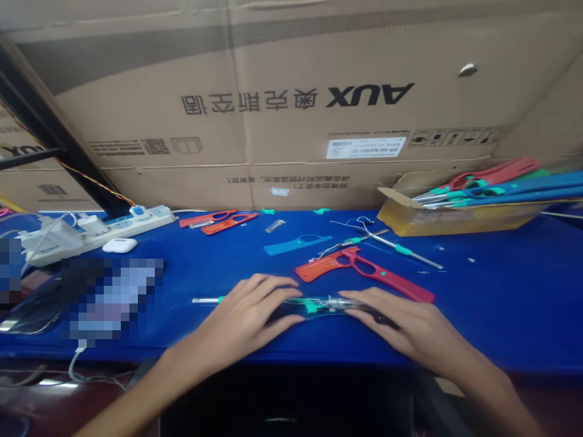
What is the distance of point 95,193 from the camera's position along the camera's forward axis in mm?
432

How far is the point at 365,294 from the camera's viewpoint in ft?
0.825

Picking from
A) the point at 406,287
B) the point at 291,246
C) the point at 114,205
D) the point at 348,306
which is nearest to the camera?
the point at 348,306

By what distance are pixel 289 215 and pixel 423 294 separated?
32.1 cm

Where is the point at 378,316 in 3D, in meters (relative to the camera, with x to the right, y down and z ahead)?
(0.101, 0.155, 0.249)

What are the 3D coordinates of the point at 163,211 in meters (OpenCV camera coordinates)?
(-0.327, -0.024, 0.458)

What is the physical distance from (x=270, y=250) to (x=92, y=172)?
0.482 metres

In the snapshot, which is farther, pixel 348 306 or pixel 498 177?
pixel 498 177

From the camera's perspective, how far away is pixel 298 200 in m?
0.518

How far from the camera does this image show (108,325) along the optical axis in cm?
24.7

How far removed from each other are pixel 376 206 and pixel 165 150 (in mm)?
552

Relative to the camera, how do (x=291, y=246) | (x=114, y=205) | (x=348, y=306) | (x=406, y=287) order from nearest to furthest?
1. (x=348, y=306)
2. (x=406, y=287)
3. (x=291, y=246)
4. (x=114, y=205)

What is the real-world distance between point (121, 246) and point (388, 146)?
1.996 ft

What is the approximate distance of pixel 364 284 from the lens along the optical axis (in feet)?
1.111

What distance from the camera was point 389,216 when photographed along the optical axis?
1.607ft

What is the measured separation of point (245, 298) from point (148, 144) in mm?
433

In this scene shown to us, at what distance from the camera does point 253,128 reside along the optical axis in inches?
14.49

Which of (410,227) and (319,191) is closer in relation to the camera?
(410,227)

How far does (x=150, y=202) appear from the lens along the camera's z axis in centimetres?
49.2

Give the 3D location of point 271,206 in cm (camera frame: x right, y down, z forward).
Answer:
(-5.8, -4.2, 52.9)

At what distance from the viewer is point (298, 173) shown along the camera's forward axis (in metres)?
0.455

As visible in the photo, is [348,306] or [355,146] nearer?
[348,306]

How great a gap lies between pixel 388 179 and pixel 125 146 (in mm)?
585
